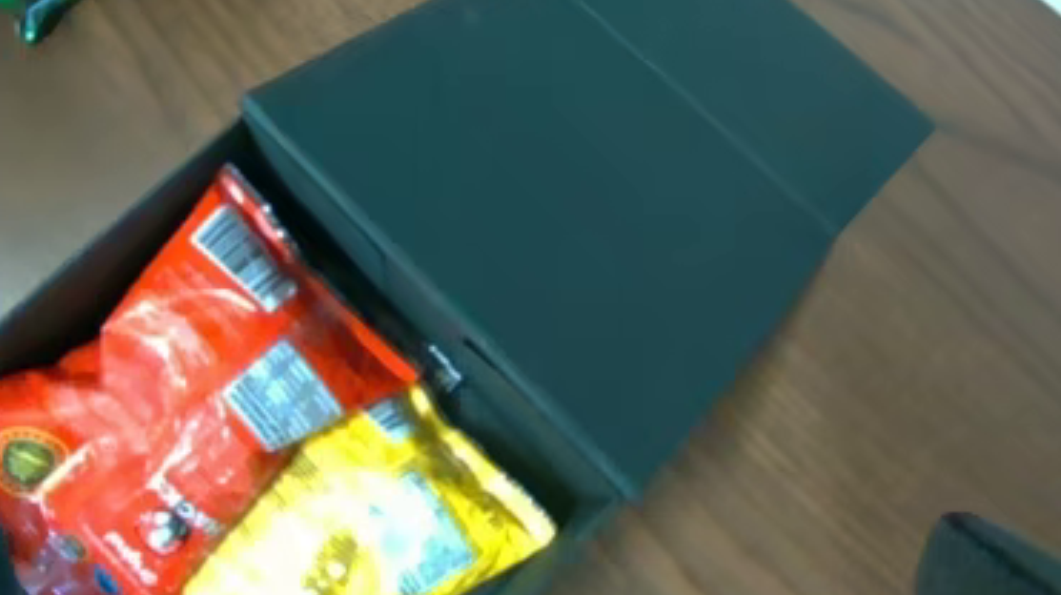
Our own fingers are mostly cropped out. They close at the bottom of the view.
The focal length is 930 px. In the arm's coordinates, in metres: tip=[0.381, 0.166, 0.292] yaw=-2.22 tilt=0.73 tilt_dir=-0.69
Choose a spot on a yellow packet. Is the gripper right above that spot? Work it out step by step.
Yellow packet: at (393, 522)
Where the gripper would land: (431, 552)
Error right in the image ≈ -0.014 m
Error up in the image ≈ 0.011 m
Image right, in the arm's axes = (cos(yaw), sin(yaw)) = (cos(-2.22), sin(-2.22)) = (-0.605, -0.797)
Image up, in the arm's axes = (-sin(yaw), cos(yaw)) = (0.797, -0.605)
Move = error right × image right + error up × image up = -0.014 × (-0.605, -0.797) + 0.011 × (0.797, -0.605) = (0.017, 0.005) m
Target = tip + move = (0.381, 0.166) + (0.017, 0.005) = (0.398, 0.171) m
Length of the move = √(0.017² + 0.005²) = 0.018 m
Lined up (within 0.02 m)? 0.018 < 0.02, so yes
